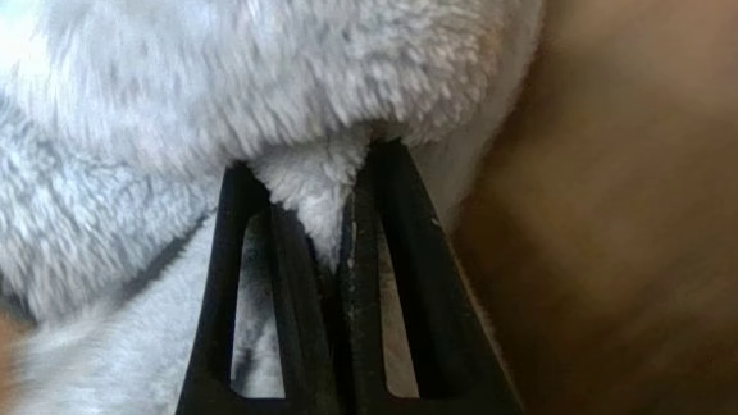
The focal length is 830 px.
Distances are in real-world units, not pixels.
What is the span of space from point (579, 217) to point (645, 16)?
34 millimetres

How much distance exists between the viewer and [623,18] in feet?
0.425

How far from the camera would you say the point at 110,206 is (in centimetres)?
11.8

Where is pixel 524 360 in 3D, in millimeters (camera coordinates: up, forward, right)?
(-27, 151, 27)

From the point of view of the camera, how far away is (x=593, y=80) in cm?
13.4

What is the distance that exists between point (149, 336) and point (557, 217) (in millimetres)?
71

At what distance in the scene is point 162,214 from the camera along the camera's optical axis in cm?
11.7

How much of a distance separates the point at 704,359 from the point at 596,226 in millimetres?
27

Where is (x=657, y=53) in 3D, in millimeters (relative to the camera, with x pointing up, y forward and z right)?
(23, 130, 43)

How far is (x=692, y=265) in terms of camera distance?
140 millimetres

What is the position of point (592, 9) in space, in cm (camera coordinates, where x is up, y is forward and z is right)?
(3.0, 13.0, 3.4)

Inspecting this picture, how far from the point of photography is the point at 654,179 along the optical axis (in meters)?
0.137

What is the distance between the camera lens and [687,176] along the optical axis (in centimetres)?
13.6

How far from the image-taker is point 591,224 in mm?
143

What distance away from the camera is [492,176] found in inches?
5.67
